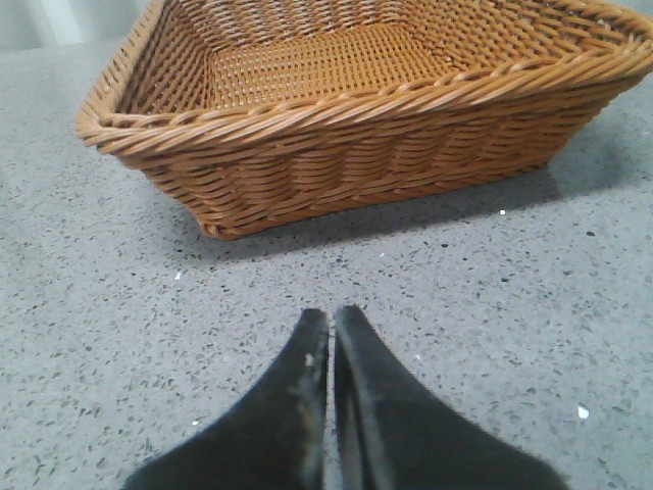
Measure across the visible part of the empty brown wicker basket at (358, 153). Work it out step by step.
Real span ≈ 20.7 cm
Edge pixels: (77, 119), (590, 119)
Span in the image = 590 − 77 = 513 px
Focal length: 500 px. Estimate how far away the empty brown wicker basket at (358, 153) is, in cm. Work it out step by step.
Depth = focal length × real span / span in the image = 500 × 20.7 / 513 = 20.2 cm
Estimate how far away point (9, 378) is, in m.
0.179
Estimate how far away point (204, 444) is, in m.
0.062
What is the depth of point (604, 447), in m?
0.138
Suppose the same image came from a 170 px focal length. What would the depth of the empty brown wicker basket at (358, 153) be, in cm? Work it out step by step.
Depth = focal length × real span / span in the image = 170 × 20.7 / 513 = 6.9 cm
